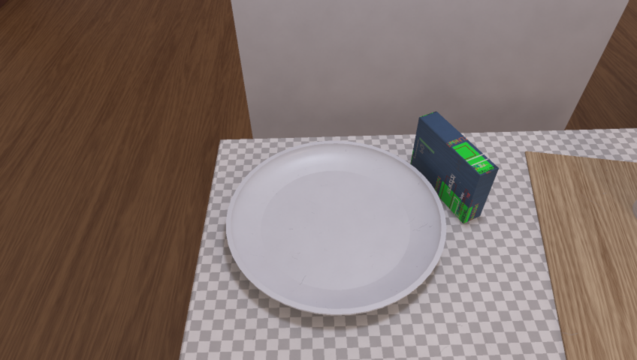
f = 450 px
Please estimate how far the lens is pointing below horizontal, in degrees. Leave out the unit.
47

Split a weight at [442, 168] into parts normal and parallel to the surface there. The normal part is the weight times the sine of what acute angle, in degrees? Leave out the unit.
0

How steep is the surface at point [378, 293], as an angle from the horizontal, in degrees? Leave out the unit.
23

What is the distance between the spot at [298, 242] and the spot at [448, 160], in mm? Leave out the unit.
166

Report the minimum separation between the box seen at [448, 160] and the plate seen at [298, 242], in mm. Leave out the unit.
9

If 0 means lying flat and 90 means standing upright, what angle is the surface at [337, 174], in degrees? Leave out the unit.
1

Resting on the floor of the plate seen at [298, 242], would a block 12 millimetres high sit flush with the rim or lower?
yes

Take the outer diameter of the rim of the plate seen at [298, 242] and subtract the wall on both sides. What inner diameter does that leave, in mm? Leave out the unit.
203

